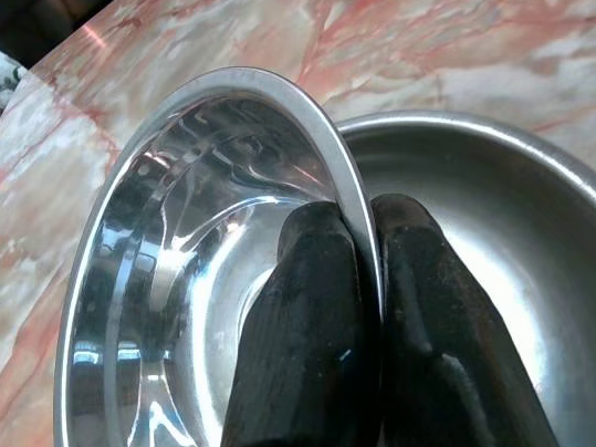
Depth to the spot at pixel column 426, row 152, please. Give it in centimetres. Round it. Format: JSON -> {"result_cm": 16}
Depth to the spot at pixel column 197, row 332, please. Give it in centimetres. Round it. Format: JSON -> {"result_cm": 17}
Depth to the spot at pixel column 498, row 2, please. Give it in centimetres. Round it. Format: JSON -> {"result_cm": 23}
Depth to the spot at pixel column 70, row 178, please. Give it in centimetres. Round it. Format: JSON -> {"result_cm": 43}
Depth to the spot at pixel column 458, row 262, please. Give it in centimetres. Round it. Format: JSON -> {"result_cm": 7}
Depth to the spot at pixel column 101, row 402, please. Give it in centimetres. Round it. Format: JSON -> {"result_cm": 17}
